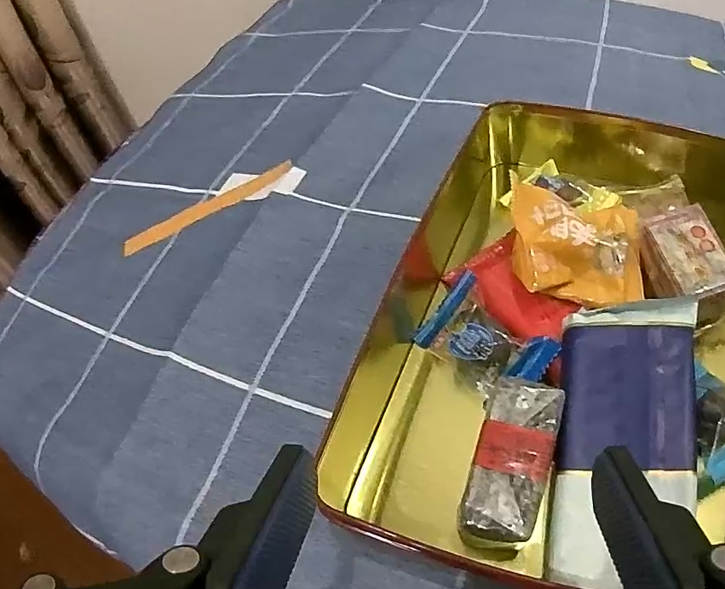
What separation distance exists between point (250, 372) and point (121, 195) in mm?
237

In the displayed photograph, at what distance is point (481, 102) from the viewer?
36.2 centimetres

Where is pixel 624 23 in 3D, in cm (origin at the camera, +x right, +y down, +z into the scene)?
(23.6, -26.4, 40.6)

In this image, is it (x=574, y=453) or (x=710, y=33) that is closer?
(x=574, y=453)

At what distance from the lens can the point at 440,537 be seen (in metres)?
0.19

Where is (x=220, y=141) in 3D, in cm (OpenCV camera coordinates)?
(-12.0, -12.5, 41.1)

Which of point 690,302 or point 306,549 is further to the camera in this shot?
point 306,549

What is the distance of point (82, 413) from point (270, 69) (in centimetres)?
35.4

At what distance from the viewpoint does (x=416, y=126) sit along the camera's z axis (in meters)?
0.36

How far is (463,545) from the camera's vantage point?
0.19m

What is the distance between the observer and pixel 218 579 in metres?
0.07

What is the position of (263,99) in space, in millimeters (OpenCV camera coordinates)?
(-92, -171, 438)

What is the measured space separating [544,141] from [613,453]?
0.752ft

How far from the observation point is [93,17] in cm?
77.6

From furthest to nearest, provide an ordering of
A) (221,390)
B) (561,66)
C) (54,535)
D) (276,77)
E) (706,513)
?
(54,535), (276,77), (561,66), (221,390), (706,513)

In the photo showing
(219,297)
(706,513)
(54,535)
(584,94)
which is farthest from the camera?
(54,535)

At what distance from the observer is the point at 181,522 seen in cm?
22.2

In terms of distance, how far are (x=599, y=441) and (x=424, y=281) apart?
0.354 feet

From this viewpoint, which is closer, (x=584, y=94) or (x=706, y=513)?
(x=706, y=513)

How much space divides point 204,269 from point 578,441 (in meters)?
0.24

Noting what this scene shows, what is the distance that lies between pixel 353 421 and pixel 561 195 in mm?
155

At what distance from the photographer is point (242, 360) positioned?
26.9cm

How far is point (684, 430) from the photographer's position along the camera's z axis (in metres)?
0.16
